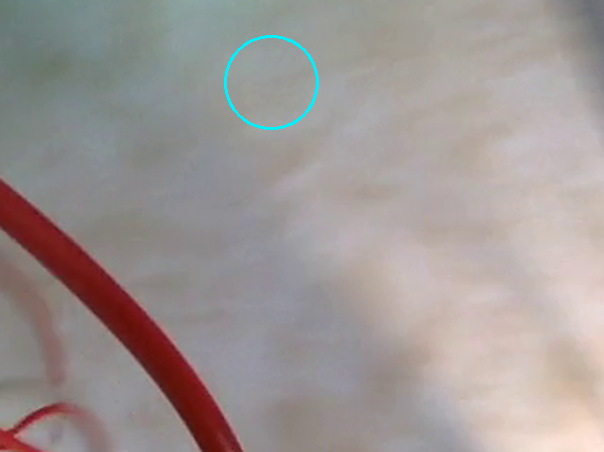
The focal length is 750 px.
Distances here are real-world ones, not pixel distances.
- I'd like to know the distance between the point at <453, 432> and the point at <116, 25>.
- Around 24.9 cm
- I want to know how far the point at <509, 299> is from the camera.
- Around 42.7 cm
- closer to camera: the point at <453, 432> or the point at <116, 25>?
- The point at <116, 25>
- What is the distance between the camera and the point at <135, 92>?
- Around 31.0 cm
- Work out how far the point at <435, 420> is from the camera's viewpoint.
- Around 36.9 cm
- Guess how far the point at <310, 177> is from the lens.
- Around 35.7 cm
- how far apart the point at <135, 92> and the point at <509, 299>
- Around 24.0 cm
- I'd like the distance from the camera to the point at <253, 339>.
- Around 31.5 cm
